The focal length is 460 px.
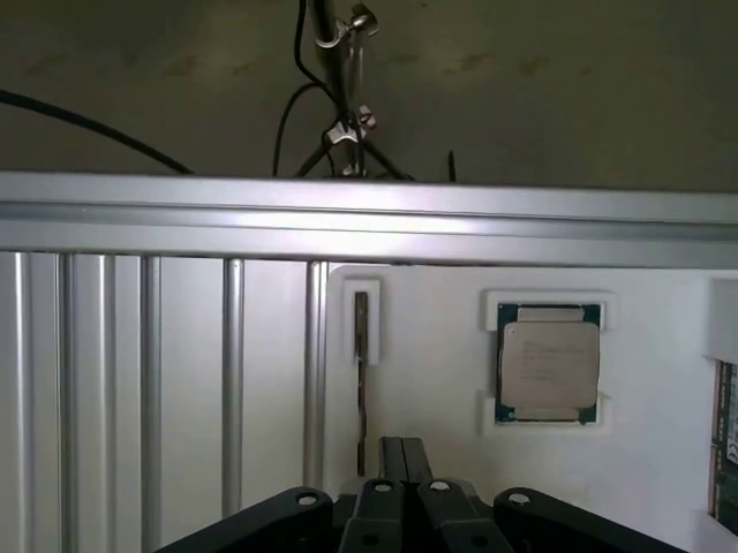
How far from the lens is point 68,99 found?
1.045 metres

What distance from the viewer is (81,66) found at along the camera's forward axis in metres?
1.044

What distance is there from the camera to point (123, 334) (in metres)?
0.213

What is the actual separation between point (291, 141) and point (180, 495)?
931 millimetres

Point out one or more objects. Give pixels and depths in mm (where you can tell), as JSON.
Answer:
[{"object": "white holder", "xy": [438, 402], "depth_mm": 206}, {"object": "ram", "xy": [361, 369], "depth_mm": 188}, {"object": "aluminium rail", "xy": [369, 219], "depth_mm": 211}, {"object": "square silver processor chip", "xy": [549, 364], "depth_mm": 191}, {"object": "green board", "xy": [727, 444]}]

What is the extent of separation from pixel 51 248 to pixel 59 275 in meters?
0.013

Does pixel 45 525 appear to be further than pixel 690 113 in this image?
No

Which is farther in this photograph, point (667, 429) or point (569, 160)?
point (569, 160)

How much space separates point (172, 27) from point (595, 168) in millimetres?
1034

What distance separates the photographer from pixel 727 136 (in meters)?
1.044

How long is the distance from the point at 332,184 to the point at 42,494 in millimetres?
204

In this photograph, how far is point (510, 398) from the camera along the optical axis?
19.3cm

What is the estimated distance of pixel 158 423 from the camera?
216 mm

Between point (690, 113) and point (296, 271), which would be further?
point (690, 113)

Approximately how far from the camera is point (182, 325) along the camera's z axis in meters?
0.213

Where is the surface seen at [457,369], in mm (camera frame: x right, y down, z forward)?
(40, 39, 205)

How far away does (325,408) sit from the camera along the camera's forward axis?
21.1cm

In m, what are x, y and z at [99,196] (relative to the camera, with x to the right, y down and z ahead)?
(-0.125, -0.040, 0.209)
